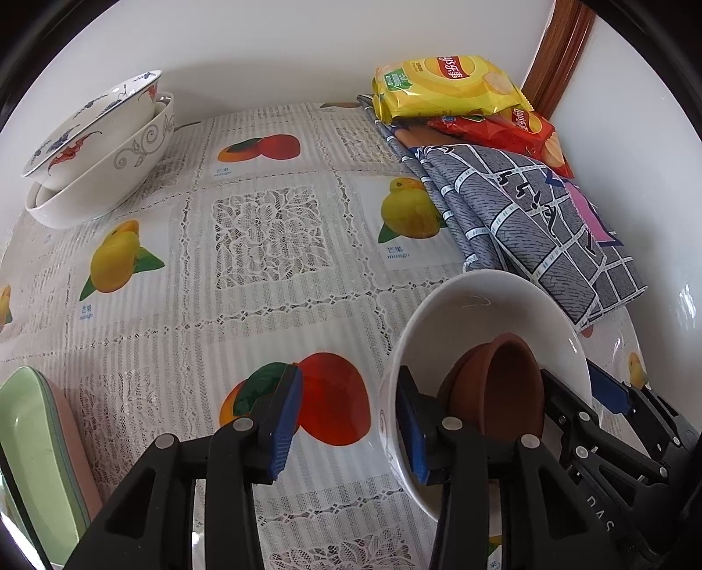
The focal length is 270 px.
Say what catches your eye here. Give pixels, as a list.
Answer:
- stacked bowls (96, 145)

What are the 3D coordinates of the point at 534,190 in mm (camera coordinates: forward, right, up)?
(194, 179, 109)

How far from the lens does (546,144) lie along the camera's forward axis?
8.81 inches

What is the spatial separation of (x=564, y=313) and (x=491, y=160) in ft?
0.513

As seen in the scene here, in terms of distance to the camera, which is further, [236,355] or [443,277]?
[443,277]

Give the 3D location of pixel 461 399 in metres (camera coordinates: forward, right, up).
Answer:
(0.097, 0.046, -0.038)

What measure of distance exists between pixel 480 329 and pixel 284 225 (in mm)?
148

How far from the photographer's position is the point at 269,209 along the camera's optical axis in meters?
0.191

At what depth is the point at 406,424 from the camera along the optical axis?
3.28 inches

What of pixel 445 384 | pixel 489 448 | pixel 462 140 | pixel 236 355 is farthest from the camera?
pixel 462 140

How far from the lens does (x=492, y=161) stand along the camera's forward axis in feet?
0.643

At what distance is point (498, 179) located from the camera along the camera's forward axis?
19.3 centimetres

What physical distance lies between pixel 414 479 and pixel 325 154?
0.871ft

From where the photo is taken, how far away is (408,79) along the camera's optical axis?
21.5 centimetres

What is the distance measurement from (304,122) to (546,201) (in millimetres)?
278

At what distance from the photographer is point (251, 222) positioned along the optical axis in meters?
0.185

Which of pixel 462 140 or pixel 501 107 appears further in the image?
pixel 462 140

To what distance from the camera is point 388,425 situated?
0.083m
